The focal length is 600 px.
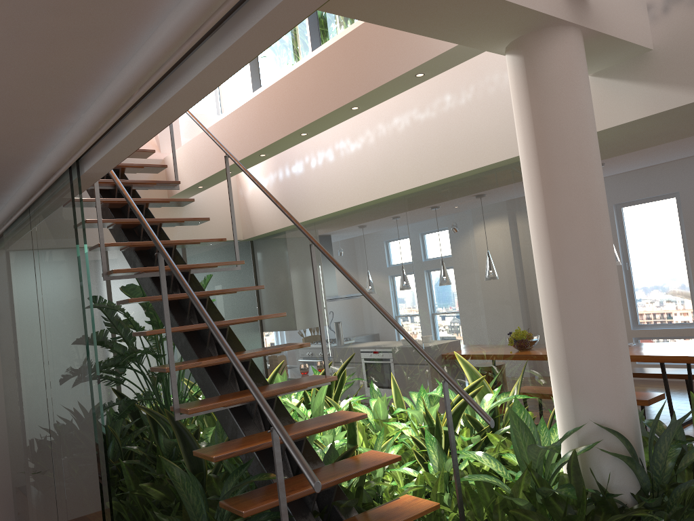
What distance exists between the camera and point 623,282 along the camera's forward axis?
798 centimetres

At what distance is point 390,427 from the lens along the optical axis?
3849mm

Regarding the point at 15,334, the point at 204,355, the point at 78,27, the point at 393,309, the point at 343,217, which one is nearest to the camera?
the point at 78,27

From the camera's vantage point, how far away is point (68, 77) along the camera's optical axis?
6.14 feet

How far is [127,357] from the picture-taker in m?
4.04

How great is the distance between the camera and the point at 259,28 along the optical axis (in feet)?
5.01

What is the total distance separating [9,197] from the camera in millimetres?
3389

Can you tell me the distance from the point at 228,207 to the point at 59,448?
340 centimetres

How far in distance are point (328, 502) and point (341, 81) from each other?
238cm

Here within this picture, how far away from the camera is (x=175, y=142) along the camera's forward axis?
600 centimetres

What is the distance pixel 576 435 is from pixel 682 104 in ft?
5.36

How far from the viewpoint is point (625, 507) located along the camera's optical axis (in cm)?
232

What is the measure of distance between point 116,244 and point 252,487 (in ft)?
4.94

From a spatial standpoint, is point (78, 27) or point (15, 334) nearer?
point (78, 27)

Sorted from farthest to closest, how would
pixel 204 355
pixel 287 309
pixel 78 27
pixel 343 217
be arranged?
pixel 287 309 > pixel 343 217 > pixel 204 355 > pixel 78 27

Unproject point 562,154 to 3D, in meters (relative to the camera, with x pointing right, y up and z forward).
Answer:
(0.89, 0.44, 2.48)

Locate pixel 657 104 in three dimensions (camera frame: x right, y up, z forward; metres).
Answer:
(1.52, 0.76, 2.94)

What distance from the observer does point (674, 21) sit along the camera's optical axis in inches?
112

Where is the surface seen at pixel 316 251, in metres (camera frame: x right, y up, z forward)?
(-0.28, 0.08, 5.51)

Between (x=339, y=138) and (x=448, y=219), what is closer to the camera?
(x=448, y=219)

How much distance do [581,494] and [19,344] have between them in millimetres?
3462

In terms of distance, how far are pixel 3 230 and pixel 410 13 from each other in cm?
320

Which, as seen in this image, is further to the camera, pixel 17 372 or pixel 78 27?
pixel 17 372
